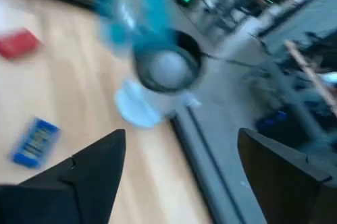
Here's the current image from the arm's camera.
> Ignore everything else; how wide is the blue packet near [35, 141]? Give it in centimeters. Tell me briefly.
A gripper closing on the blue packet near [35, 141] needs an opening of about 3.9 centimetres.
